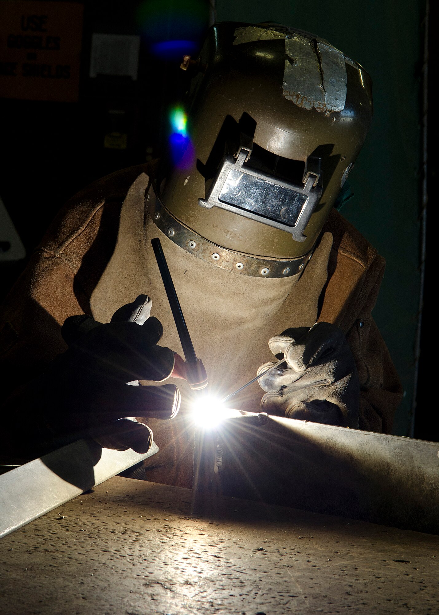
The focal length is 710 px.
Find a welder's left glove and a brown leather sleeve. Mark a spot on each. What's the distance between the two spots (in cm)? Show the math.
Welder's left glove: pixel (313, 376), depth ~ 89.6 cm
Brown leather sleeve: pixel (359, 320), depth ~ 105.1 cm
Offset in the image plane ~ 11.1 cm
Depth offset = 105.1 - 89.6 = 15.5 cm
Straight-line distance = sqrt(offset in the image plane**2 + depth offset**2) = sqrt(11.1**2 + 15.5**2) = 19.1 cm
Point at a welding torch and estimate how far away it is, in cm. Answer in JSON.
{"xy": [180, 323], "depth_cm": 87.2}
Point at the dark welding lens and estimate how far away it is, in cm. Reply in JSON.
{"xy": [262, 197], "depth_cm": 79.8}
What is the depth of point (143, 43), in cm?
135.8
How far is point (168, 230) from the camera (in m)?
0.860
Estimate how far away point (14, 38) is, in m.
1.366
